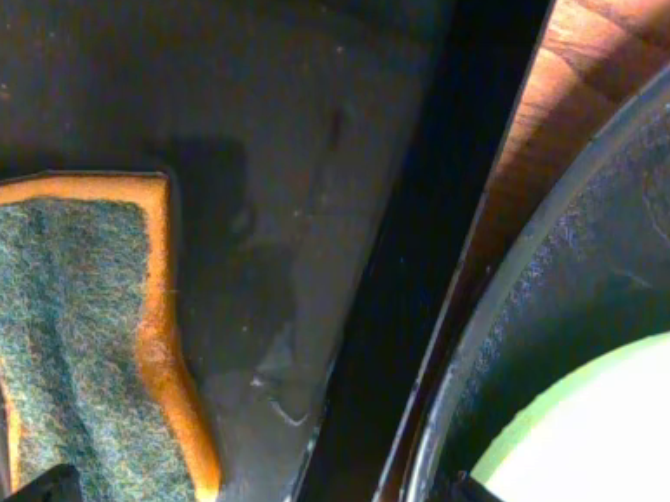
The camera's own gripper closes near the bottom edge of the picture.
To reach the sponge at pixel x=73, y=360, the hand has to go left.
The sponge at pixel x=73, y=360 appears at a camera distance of 5 inches.
